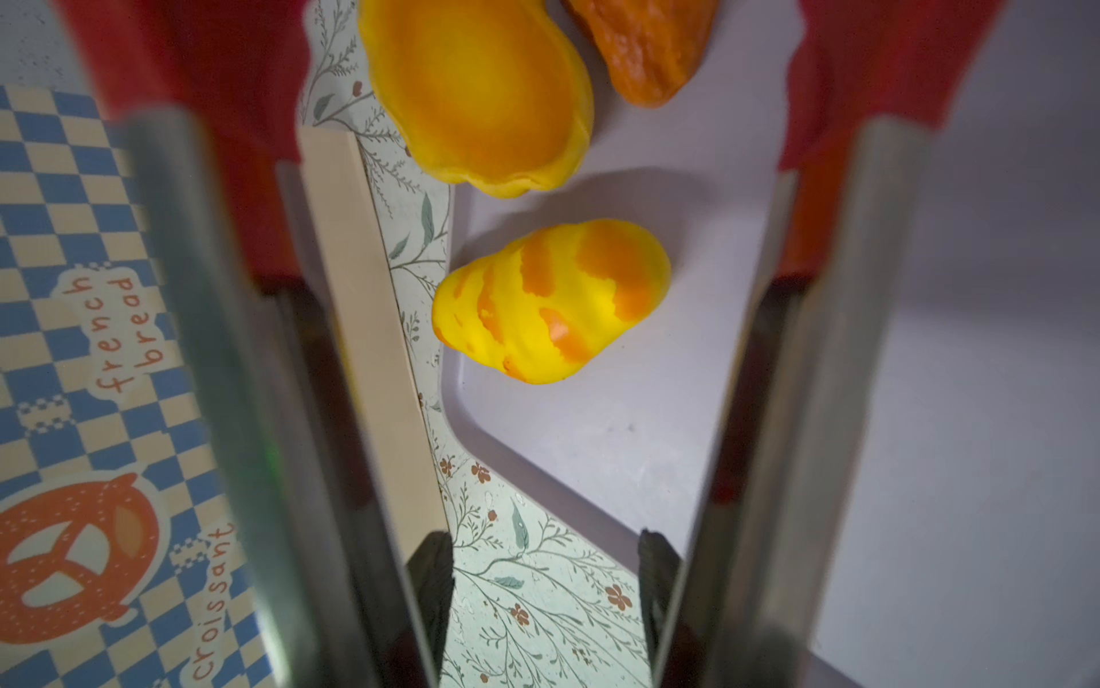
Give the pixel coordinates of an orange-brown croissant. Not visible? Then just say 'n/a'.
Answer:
[649, 47]
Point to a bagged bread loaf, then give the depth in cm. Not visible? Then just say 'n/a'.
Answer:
n/a
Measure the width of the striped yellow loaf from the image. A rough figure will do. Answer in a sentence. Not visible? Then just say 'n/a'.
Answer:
Measured across, the striped yellow loaf comes to 5 centimetres.
